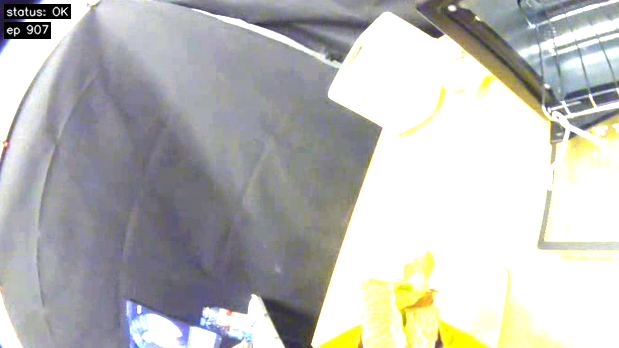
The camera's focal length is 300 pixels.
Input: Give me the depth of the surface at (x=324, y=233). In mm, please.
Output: 989 mm.
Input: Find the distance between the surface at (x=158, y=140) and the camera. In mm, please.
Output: 930 mm.
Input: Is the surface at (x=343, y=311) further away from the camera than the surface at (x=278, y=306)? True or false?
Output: False.
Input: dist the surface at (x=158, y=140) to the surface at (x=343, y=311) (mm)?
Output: 861 mm.
